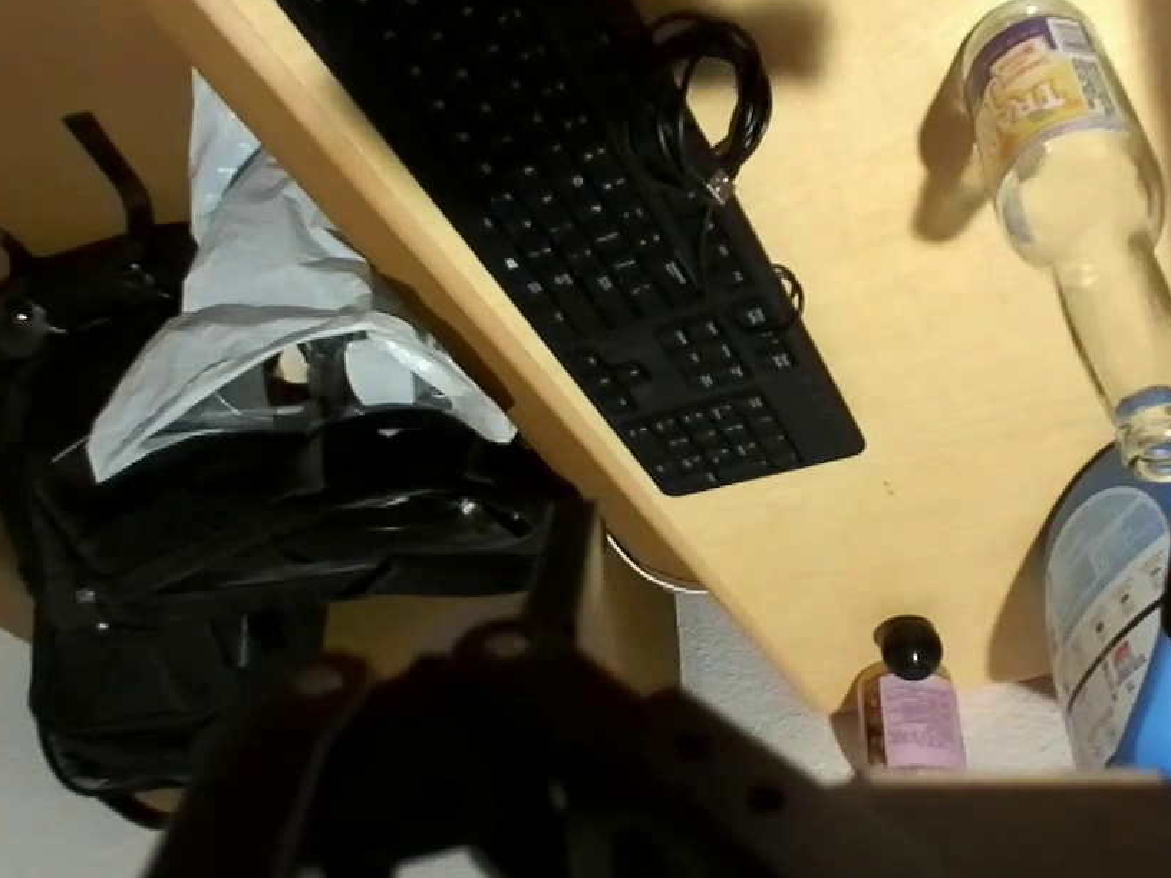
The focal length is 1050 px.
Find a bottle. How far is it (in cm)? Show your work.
Pixel: (900, 689)
Edges: (857, 703), (953, 689)
Size in the image = √((953 - 857)² + (703 - 689)²) = 97 px
Real size ≈ 7.8 cm
Distance from the camera = focal length × real size / size in the image = 1050 × 7.8 / 97 = 84.4 cm
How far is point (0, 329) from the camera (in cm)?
98.6
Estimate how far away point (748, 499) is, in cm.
73.5
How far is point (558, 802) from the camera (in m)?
0.100
